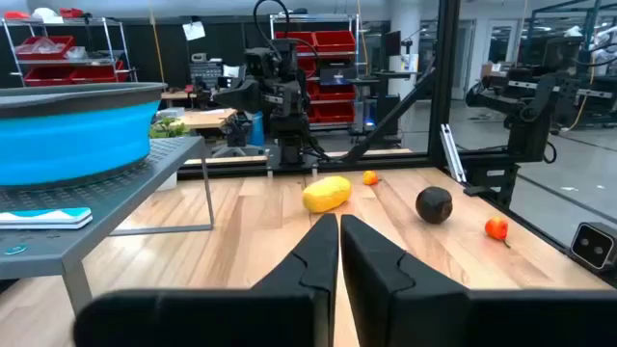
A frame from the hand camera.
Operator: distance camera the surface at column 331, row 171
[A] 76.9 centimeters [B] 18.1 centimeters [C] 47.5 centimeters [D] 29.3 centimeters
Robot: [A]
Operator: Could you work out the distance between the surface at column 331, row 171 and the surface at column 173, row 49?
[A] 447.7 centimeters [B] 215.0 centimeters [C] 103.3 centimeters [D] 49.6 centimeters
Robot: [A]
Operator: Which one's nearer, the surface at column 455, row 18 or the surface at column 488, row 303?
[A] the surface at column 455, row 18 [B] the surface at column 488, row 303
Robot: [B]
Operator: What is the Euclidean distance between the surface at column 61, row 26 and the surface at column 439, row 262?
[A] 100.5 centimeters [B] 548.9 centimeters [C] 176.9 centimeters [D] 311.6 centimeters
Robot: [B]
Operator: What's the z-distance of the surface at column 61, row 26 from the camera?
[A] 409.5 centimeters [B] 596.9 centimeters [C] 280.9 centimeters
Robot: [A]
